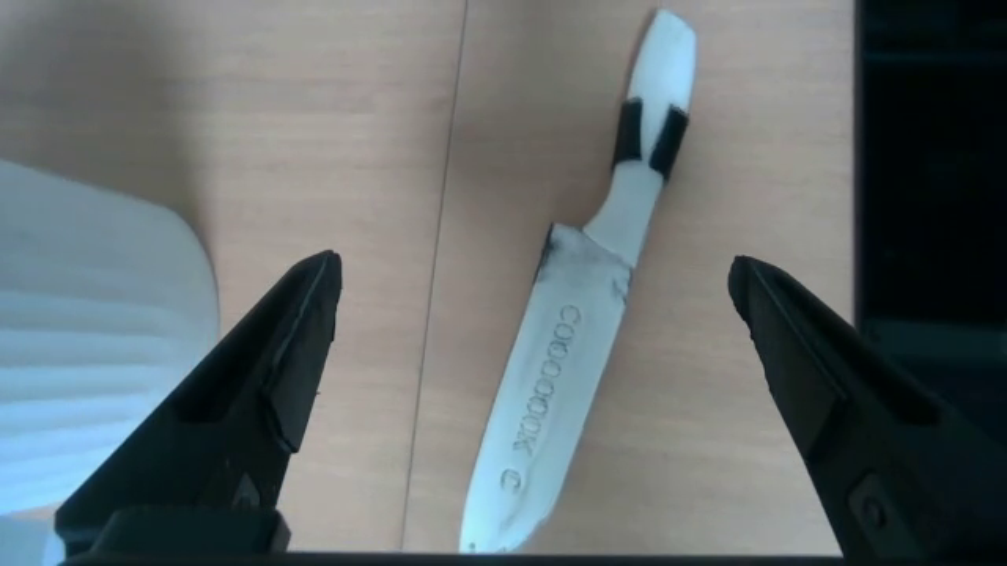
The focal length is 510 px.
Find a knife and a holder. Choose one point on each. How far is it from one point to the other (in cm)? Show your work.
Knife: at (579, 354), depth ~ 22.2 cm
Holder: at (79, 362), depth ~ 22.0 cm
Offset in the image plane ~ 21.6 cm
Depth offset = 22.2 - 22.0 = 0.2 cm
Distance = sqrt(offset in the image plane**2 + depth offset**2) = sqrt(21.6**2 + 0.2**2) = 21.6 cm
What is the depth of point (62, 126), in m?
0.313
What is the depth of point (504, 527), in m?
0.212
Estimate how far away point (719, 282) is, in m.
0.218
